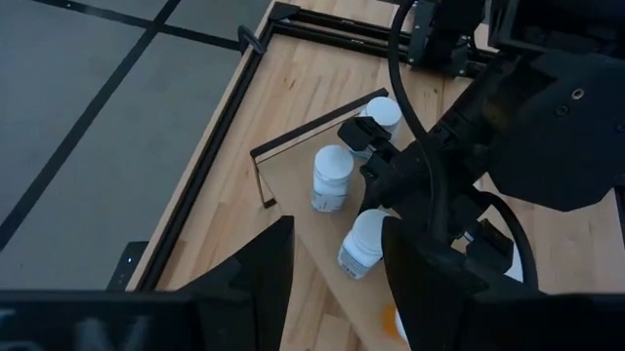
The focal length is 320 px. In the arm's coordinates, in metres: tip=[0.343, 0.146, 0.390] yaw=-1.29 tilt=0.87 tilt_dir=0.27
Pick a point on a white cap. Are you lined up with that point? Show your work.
White cap: at (383, 110)
Where the gripper would land if lowered vertically: (319, 328)
Gap right in the picture: about 0.067 m
Gap up in the picture: about 0.198 m
Picture right, in the arm's axes = (cos(yaw), sin(yaw)) = (cos(-1.29), sin(-1.29)) = (0.277, -0.961)
Picture up, in the arm's axes = (-sin(yaw), cos(yaw)) = (0.961, 0.277)
Move = gap right * picture right + gap up * picture up = 0.067 * (0.277, -0.961) + 0.198 * (0.961, 0.277) = (0.209, -0.010) m
Goal = tip + move = (0.343, 0.146) + (0.209, -0.010) = (0.552, 0.136) m
Length of the move = sqrt(0.209^2 + (-0.010)^2) = 0.209 m
Lined up (within 0.02 m)? 0.209 >= 0.02, so no
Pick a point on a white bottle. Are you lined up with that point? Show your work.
White bottle: at (333, 157)
Where the gripper would land if lowered vertically: (319, 328)
Gap right in the picture: about 0.010 m
Gap up in the picture: about 0.137 m
Picture right, in the arm's axes = (cos(yaw), sin(yaw)) = (cos(-1.29), sin(-1.29)) = (0.277, -0.961)
Picture up, in the arm's axes = (-sin(yaw), cos(yaw)) = (0.961, 0.277)
Move = gap right * picture right + gap up * picture up = 0.010 * (0.277, -0.961) + 0.137 * (0.961, 0.277) = (0.134, 0.028) m
Goal = tip + move = (0.343, 0.146) + (0.134, 0.028) = (0.477, 0.174) m
Length of the move = sqrt(0.134^2 + 0.028^2) = 0.137 m
Lined up (within 0.02 m)? 0.137 >= 0.02, so no
